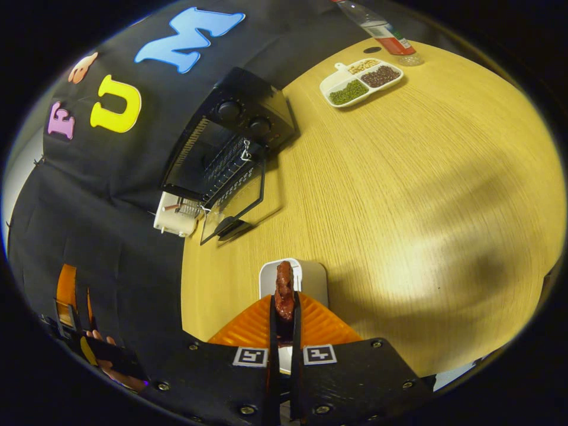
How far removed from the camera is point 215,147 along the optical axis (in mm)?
510

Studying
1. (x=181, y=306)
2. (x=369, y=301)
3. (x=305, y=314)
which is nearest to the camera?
(x=305, y=314)

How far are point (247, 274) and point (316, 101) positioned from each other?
0.40 metres

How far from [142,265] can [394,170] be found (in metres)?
1.46

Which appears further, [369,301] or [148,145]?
[148,145]

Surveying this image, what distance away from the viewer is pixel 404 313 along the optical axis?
117mm

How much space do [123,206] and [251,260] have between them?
1.13 metres

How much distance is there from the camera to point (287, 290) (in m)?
0.11

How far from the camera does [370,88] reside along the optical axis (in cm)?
20.6

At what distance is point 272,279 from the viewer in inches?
8.18

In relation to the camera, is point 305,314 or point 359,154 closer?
point 305,314

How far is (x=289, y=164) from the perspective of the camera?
1.058ft

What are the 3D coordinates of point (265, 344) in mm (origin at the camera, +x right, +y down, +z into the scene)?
(-9, 70, 69)

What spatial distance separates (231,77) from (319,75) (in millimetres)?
237

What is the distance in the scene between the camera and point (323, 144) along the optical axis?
0.894 feet

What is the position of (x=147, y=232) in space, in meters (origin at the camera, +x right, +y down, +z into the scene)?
(-0.939, 0.145, 1.064)

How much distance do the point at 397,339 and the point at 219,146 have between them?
0.59 meters

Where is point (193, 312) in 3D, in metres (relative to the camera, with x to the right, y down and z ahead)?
(-0.290, 0.357, 0.480)

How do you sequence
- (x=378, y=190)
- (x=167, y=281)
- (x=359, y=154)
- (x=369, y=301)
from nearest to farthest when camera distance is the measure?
(x=369, y=301) < (x=378, y=190) < (x=359, y=154) < (x=167, y=281)

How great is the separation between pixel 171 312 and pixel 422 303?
1.33m

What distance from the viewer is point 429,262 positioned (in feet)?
0.39

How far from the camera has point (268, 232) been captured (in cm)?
30.5

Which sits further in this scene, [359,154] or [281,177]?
[281,177]
